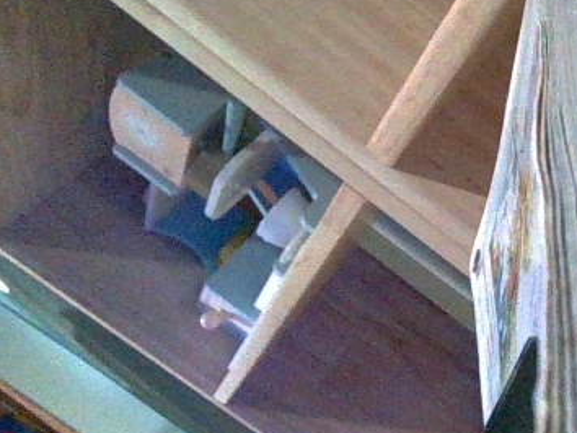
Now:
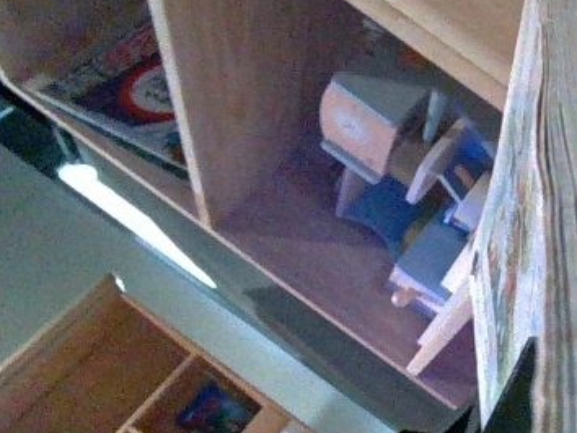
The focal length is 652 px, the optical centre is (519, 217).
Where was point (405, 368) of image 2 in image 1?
[212, 395]
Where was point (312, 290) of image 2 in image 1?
[108, 310]
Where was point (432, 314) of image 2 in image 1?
[243, 337]
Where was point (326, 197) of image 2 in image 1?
[131, 209]
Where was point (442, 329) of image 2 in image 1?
[249, 353]
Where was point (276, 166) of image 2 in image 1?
[73, 172]
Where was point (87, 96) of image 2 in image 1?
out of view
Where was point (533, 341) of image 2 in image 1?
on the gripper
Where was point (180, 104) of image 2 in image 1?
out of view
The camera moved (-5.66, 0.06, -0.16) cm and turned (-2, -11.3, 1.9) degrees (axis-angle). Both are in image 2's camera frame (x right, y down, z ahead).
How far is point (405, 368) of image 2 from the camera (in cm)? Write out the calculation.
In image 1: (212, 395)
Lens distortion: small
Corrected for the turn = (212, 395) rotated by (2, 11.3, -1.9) degrees = (364, 367)
Parallax in x = 364 − 405 = -41 px
Pixels from centre = 364 − 519 = -155 px
Depth = (focal length × move right − pixels from centre × move ahead) / parallax = (652 × (-5.66) − (-155) × (-0.16)) / (-41) = (-3690.32 − 24.8) / (-41) = -3715.12 / (-41) = 90.6 cm
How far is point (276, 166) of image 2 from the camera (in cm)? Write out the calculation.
In image 1: (73, 172)
Lens distortion: too large to triangulate
Depth ≈ 94.0 cm
